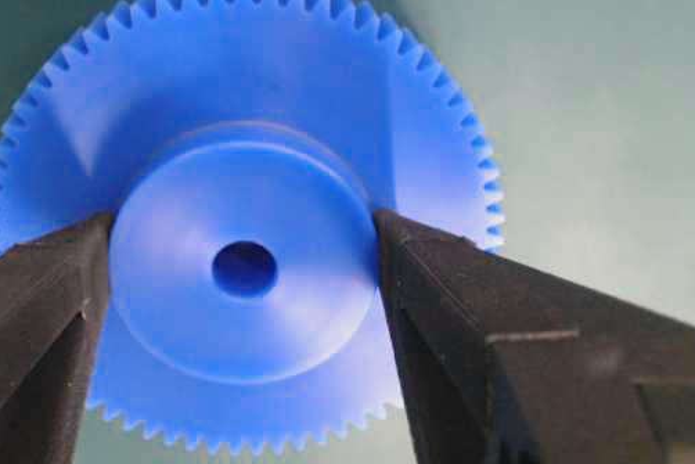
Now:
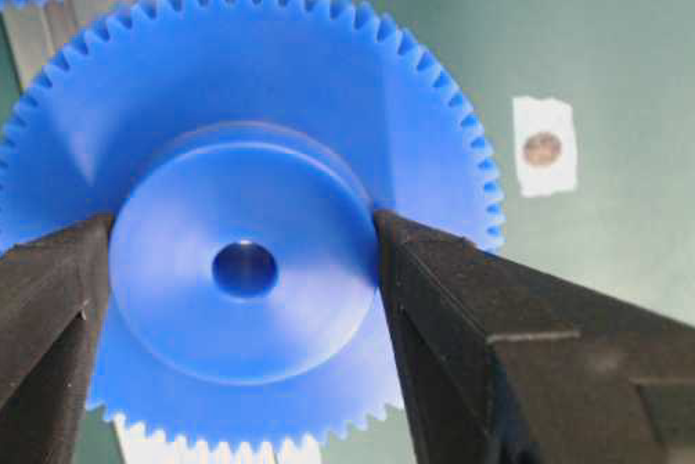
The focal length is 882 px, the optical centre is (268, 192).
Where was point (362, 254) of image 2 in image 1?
moved
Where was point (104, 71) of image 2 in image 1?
moved
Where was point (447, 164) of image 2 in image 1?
moved
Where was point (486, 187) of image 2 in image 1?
moved
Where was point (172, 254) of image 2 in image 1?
moved
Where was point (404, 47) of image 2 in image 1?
moved
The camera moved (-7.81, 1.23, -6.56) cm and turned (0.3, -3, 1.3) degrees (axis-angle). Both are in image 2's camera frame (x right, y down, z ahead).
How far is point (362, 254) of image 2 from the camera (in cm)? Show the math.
Same point in image 1: it moved, so can't triangulate
Depth by eye ~ 15.6 cm
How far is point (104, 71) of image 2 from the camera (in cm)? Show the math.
Same point in image 1: it moved, so can't triangulate
Depth by eye ~ 15.9 cm
